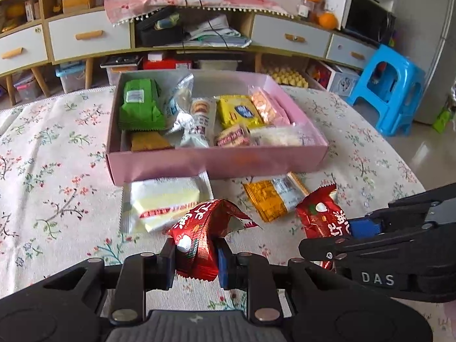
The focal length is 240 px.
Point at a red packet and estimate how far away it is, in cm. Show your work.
Position in the image: (216, 217)
Edges: (177, 271), (233, 203)
Apparent size = √((233 − 177)² + (271 − 203)²) = 88 px
Real size ≈ 5.5 cm
Distance from the camera = focal length × real size ÷ apparent size = 240 × 5.5 ÷ 88 = 15.0 cm
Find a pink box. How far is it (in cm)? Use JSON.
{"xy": [222, 163], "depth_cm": 24.3}
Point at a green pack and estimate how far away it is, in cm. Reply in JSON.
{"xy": [140, 113], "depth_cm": 27.1}
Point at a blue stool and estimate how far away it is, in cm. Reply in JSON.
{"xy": [394, 108], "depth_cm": 89.8}
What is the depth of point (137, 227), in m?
0.203
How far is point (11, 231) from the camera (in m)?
0.195
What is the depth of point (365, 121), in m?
0.402
